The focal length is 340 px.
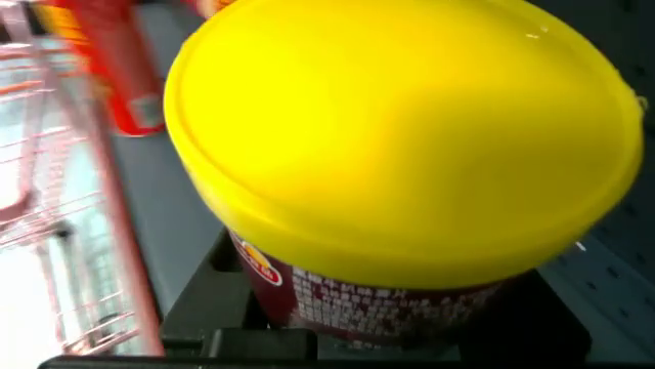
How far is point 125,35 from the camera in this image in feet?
0.942

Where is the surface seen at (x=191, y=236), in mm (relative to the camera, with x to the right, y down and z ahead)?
(-114, 42, 279)

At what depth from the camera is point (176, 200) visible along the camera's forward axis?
11.88 inches

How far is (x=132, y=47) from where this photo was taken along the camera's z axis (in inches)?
11.68

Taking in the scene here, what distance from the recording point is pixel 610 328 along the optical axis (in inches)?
9.83

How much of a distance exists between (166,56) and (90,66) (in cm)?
19.0

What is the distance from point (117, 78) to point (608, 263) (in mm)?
427

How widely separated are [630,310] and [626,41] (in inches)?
7.18

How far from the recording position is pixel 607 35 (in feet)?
0.626

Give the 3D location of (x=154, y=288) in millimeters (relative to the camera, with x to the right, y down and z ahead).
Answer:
(-130, 77, 249)

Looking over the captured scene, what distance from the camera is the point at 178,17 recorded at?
1.789 ft

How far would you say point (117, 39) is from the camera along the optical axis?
0.930 feet

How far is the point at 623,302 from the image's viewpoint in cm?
24.0

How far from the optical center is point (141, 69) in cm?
31.4

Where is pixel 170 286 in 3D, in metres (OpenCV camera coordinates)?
(-0.118, 0.076, 0.251)
